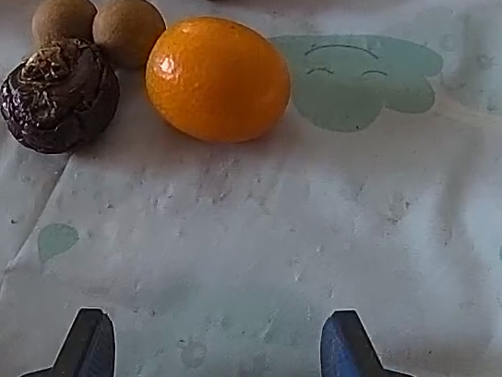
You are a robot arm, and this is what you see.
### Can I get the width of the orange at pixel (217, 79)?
Around 4.0 cm, I'd say.

